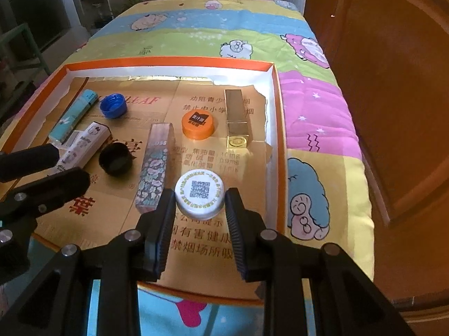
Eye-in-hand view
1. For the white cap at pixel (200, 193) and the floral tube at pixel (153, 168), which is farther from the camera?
Looks like the floral tube.
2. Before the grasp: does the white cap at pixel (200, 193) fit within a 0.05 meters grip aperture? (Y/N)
Y
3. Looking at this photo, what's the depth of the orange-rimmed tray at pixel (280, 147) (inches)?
6.2 inches, roughly.
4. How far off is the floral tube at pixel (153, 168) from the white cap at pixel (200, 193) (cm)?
Around 5.2 centimeters.
